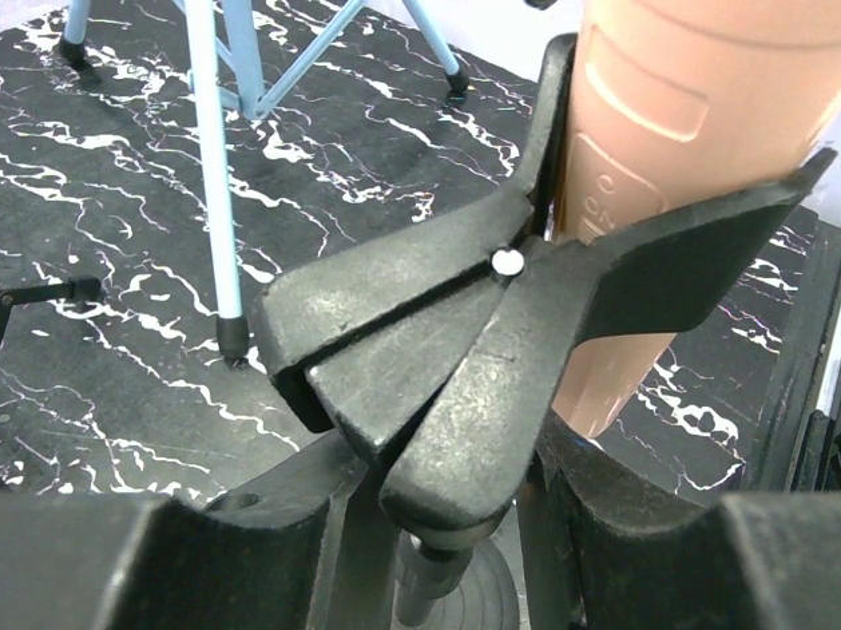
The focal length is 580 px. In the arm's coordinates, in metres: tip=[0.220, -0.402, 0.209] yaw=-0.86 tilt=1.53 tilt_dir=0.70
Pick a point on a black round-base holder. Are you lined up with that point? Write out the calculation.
Black round-base holder: pixel (476, 615)
Where the gripper would land if lowered vertically: (458, 395)
Gap right in the image ≈ 0.034 m
Gap up in the image ≈ -0.017 m
Image right, in the arm's axes = (cos(yaw), sin(yaw)) = (cos(-0.86), sin(-0.86)) = (0.652, -0.758)
Image up, in the arm's axes = (-sin(yaw), cos(yaw)) = (0.758, 0.652)
Move = gap right × image right + gap up × image up = 0.034 × (0.652, -0.758) + (-0.017) × (0.758, 0.652) = (0.009, -0.037) m
New position = tip + move = (0.220, -0.402) + (0.009, -0.037) = (0.229, -0.439) m
Length of the move = √(0.009² + (-0.037)²) = 0.038 m
Lined up (within 0.02 m)? 0.038 ≥ 0.02, so no
